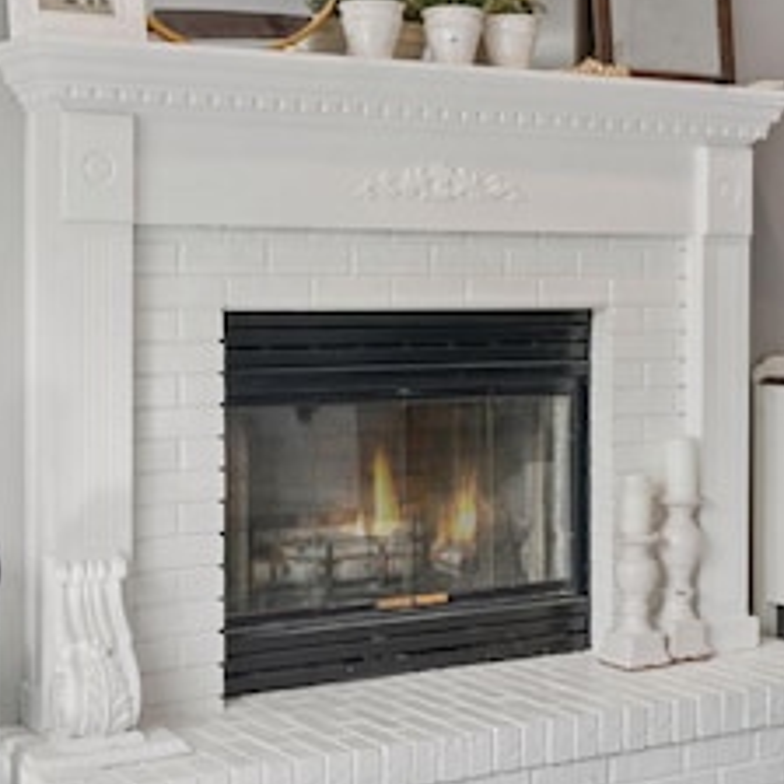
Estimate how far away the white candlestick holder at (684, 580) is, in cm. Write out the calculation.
Endpoints: (676, 498), (688, 661)
True span ≈ 36.7 cm
Apparent span = √((688 − 676)² + (661 − 498)²) = 163 px
Focal length ≈ 1870 px
Depth = focal length × true span / apparent span = 1870 × 36.7 / 163 = 421.0 cm
